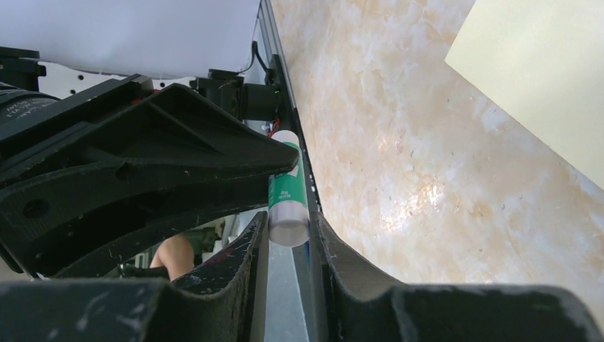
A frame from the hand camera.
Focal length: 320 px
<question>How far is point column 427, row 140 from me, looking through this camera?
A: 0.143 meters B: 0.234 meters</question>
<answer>B</answer>
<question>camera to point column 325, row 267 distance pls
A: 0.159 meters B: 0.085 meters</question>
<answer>B</answer>
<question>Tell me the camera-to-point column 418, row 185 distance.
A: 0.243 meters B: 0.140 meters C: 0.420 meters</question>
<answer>A</answer>
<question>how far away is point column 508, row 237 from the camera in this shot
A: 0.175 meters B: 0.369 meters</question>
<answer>A</answer>
